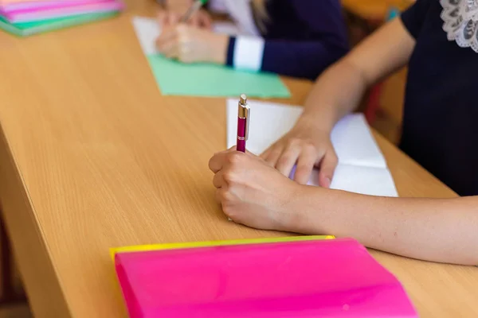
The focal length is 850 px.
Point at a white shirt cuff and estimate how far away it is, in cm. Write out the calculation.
Location: (248, 52)
Opposite edges: (245, 68), (251, 36)
Size in pixels = sqrt((251 - 245)^2 + (68 - 36)^2) = 33 px
True size: about 5.6 cm
Distance = focal length * true size / size in pixels = 850 * 5.6 / 33 = 144.2 cm
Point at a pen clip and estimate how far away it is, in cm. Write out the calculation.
Location: (247, 120)
Opposite edges: (246, 139), (248, 105)
Size in pixels = sqrt((248 - 246)^2 + (139 - 105)^2) = 34 px
True size: about 3.9 cm
Distance = focal length * true size / size in pixels = 850 * 3.9 / 34 = 97.5 cm
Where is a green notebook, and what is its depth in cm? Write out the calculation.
Location: (212, 79)
Opposite edges: (153, 73), (287, 89)
Size in pixels = sqrt((287 - 153)^2 + (89 - 73)^2) = 135 px
True size: about 22.3 cm
Distance = focal length * true size / size in pixels = 850 * 22.3 / 135 = 140.4 cm
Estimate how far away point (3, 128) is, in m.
1.140
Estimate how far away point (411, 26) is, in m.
1.355
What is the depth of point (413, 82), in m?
1.344
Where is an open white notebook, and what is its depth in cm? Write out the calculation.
Location: (344, 139)
Opposite edges: (226, 109), (390, 174)
Size in pixels = sqrt((390 - 226)^2 + (174 - 109)^2) = 176 px
True size: about 25.7 cm
Distance = focal length * true size / size in pixels = 850 * 25.7 / 176 = 124.1 cm
